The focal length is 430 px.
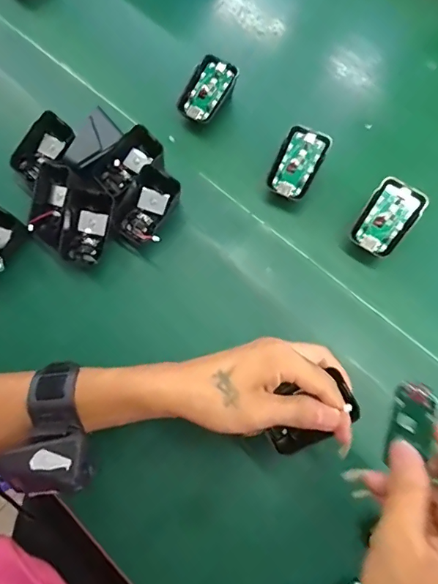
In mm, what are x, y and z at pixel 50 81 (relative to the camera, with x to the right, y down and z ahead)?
(-251, -314, 615)

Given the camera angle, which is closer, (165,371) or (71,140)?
(165,371)

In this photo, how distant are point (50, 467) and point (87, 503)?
0.215 ft

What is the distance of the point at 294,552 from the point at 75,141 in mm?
390

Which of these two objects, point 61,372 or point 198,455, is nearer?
point 61,372

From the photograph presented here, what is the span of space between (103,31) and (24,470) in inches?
25.94

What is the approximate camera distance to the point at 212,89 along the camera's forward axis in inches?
17.46

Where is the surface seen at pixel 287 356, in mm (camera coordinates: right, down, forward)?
(47, 44, 304)

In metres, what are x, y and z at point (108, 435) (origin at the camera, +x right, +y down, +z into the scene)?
(-0.087, 0.113, 0.342)

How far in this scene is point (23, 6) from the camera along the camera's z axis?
55.8 cm

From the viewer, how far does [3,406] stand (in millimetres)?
307

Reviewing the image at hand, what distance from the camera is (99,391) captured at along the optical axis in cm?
30.9

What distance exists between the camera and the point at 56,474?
0.29 m

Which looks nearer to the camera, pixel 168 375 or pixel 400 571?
pixel 400 571

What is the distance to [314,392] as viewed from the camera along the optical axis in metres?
0.31

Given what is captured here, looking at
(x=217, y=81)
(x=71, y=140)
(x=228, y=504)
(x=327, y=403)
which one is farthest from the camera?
(x=217, y=81)

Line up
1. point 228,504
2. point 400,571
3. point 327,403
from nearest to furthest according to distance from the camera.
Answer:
point 400,571, point 327,403, point 228,504

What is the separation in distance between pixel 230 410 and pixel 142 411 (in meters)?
0.07

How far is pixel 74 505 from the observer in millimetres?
332

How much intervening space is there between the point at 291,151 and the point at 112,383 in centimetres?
27.6

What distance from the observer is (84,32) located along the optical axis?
0.65m

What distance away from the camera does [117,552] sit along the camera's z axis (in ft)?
1.09

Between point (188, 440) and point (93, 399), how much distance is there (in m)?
0.09
